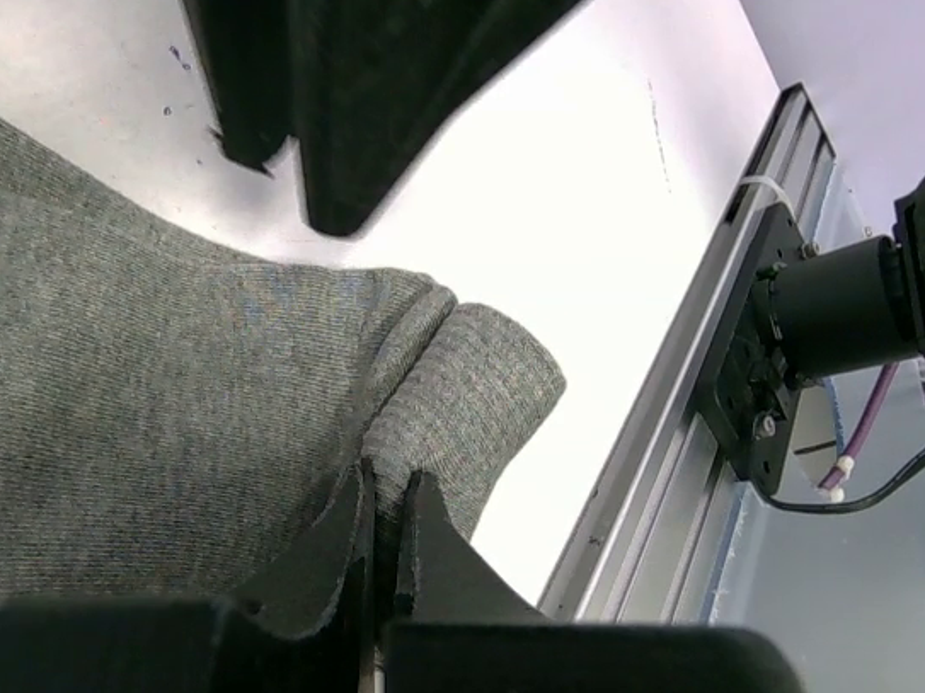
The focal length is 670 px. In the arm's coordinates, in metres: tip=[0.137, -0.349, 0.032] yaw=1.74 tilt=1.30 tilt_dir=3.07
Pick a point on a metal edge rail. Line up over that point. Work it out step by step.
Metal edge rail: at (683, 418)
Going straight down, the gripper lands at: (343, 496)
Error right in the image ≈ 0.176 m
Error up in the image ≈ 0.059 m
Image right, in the arm's axes = (cos(yaw), sin(yaw)) = (cos(1.74), sin(1.74)) = (-0.168, 0.986)
Image up, in the arm's axes = (-sin(yaw), cos(yaw)) = (-0.986, -0.168)
Move = error right × image right + error up × image up = 0.176 × (-0.168, 0.986) + 0.059 × (-0.986, -0.168) = (-0.088, 0.164) m
New position = tip + move = (0.137, -0.349) + (-0.088, 0.164) = (0.049, -0.185) m
Distance to move = √((-0.088)² + 0.164²) = 0.186 m
Lined up before moving (within 0.02 m)? 0.186 ≥ 0.02, so no
